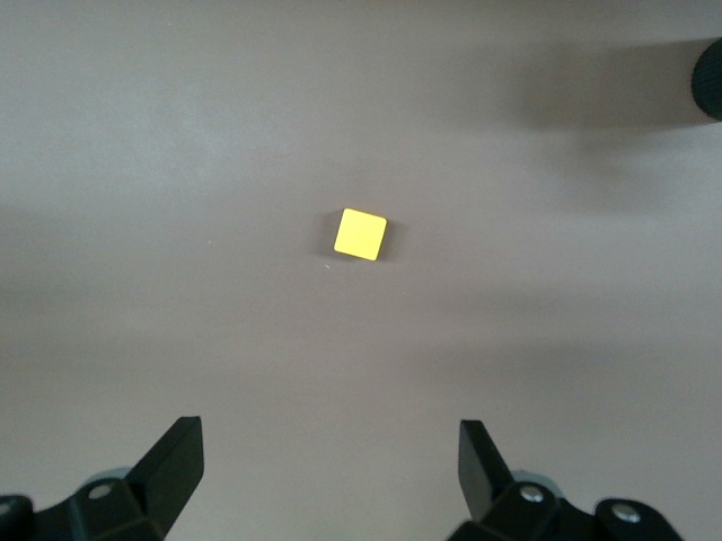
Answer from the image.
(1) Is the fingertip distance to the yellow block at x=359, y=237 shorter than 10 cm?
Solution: No.
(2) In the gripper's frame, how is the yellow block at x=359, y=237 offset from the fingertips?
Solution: 0.9 cm to the right; 6.0 cm up; 34.3 cm forward.
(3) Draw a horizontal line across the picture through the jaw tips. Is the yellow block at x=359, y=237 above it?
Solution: Yes.
